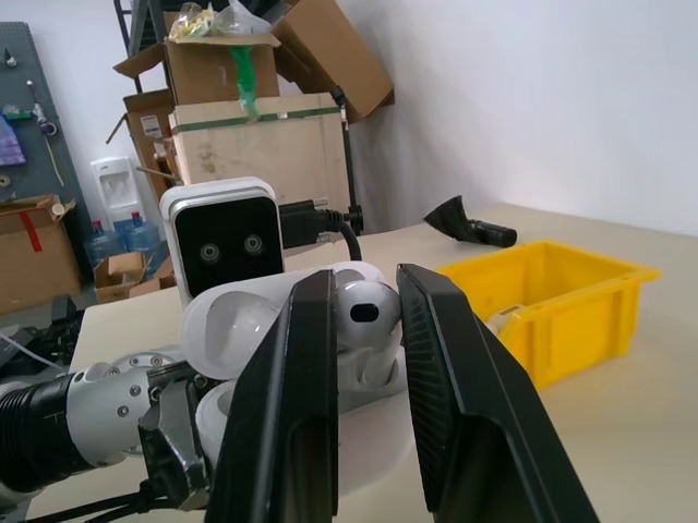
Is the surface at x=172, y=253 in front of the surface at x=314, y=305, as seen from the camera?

Nope.

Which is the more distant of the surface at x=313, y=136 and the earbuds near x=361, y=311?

The surface at x=313, y=136.

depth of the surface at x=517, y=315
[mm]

318 millimeters.

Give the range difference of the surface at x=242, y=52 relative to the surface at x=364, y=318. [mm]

846 millimeters.

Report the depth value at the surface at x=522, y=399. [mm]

61 millimeters.

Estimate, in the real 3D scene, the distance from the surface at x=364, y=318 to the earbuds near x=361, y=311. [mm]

2 millimeters.

